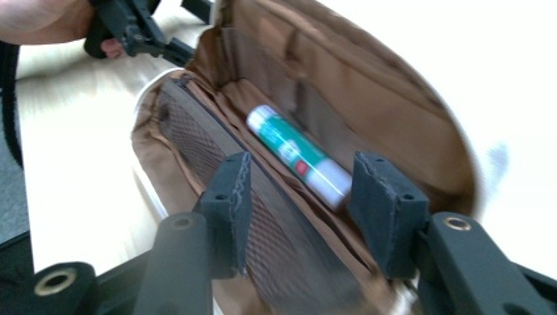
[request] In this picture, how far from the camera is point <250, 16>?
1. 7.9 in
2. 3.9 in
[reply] 1.
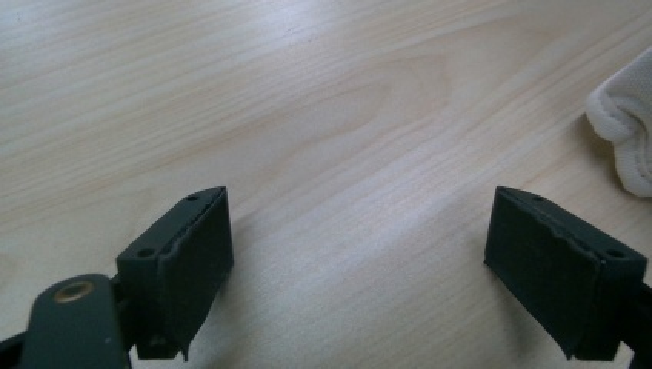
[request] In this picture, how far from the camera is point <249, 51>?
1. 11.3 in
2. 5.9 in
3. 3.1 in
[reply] 2.
